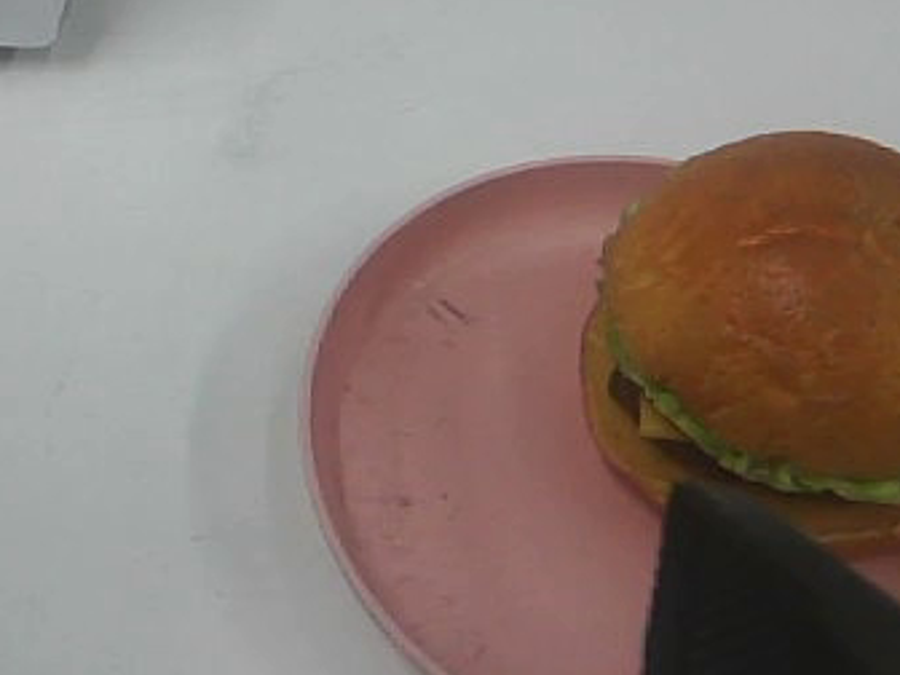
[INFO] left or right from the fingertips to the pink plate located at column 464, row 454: Right.
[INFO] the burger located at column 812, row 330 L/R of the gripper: Right.
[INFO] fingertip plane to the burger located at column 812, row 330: 7.7in.
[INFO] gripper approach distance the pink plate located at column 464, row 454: 10.2in.
